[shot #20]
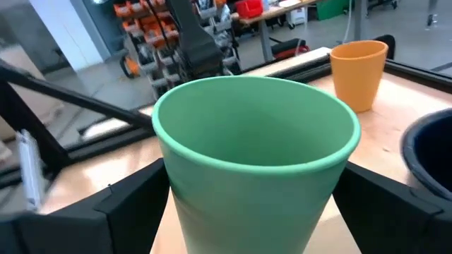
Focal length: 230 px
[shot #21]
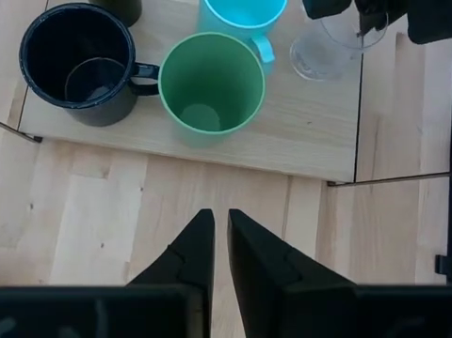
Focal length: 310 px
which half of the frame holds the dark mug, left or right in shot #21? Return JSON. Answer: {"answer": "left"}
